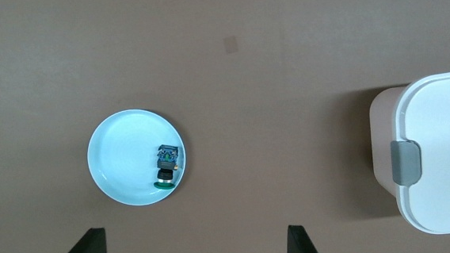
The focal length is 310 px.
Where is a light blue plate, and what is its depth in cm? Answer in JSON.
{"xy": [124, 143], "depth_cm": 58.8}
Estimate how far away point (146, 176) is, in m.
0.593
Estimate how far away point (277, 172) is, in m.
0.594
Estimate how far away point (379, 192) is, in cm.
59.5
